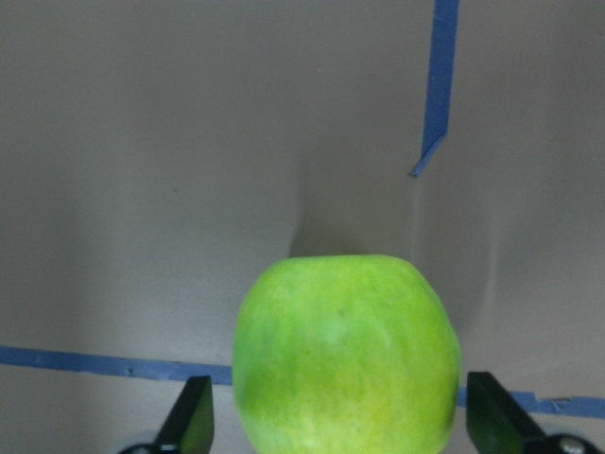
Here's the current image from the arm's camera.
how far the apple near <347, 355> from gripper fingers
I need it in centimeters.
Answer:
3.0cm in a straight line.
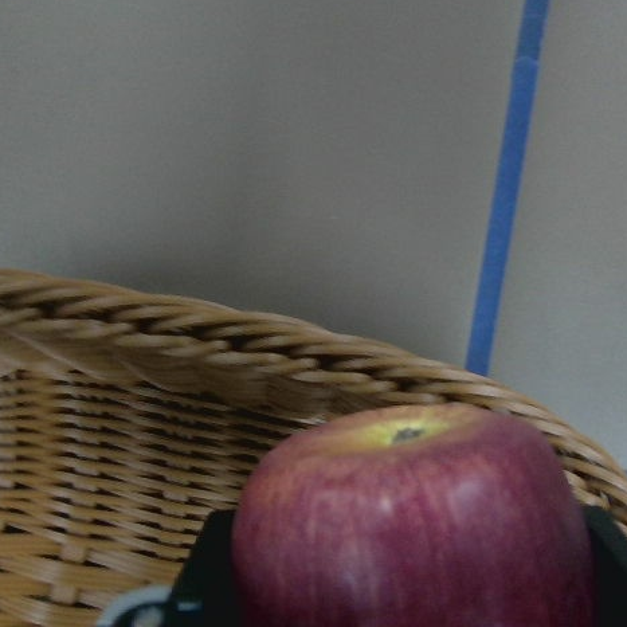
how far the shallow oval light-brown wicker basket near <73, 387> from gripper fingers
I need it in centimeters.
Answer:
12.9cm in a straight line.
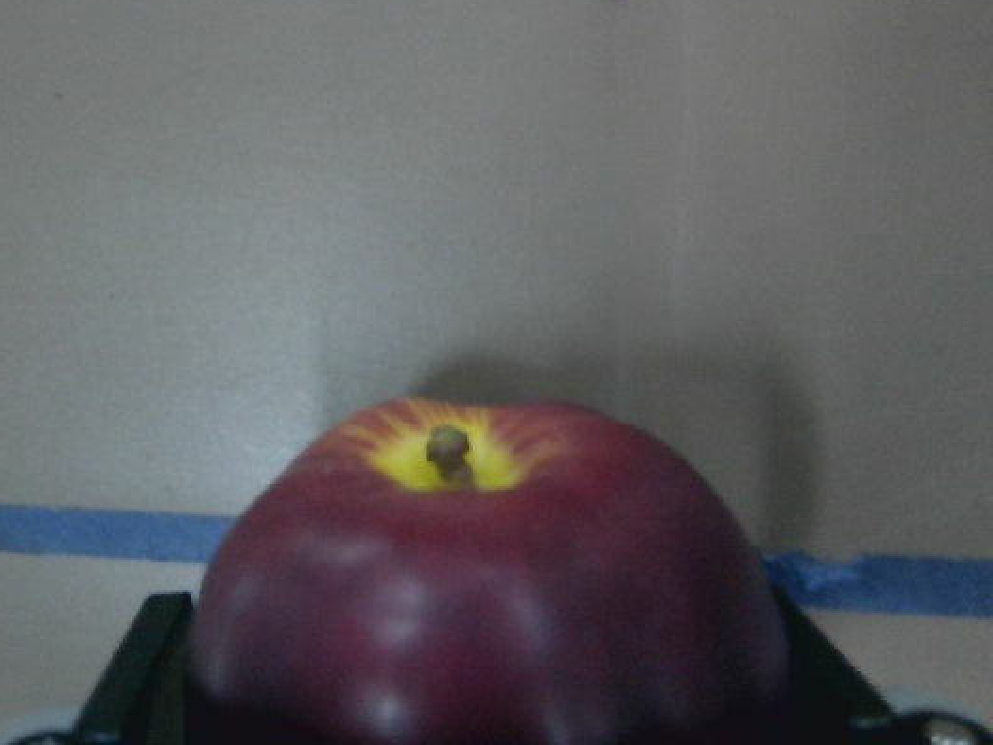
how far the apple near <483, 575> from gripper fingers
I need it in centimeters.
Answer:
5.6cm in a straight line.
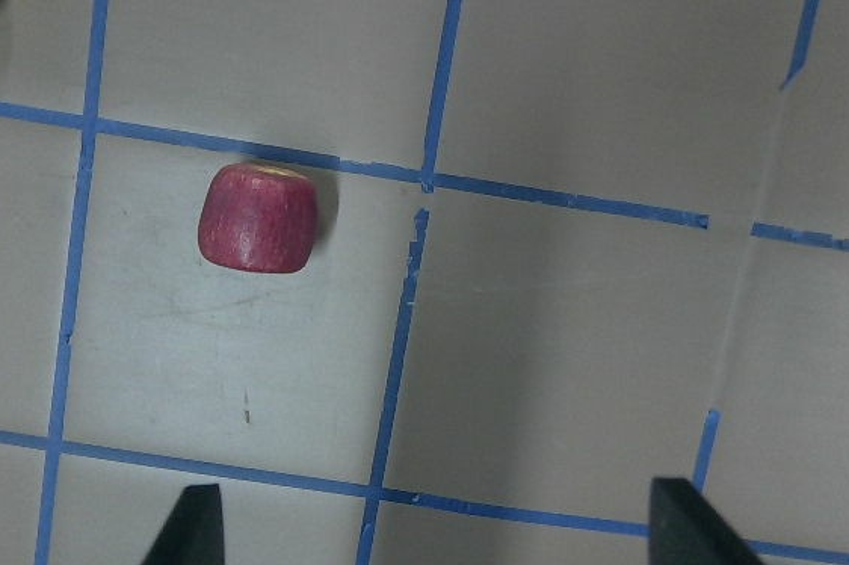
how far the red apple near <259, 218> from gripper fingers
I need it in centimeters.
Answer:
29.4cm in a straight line.
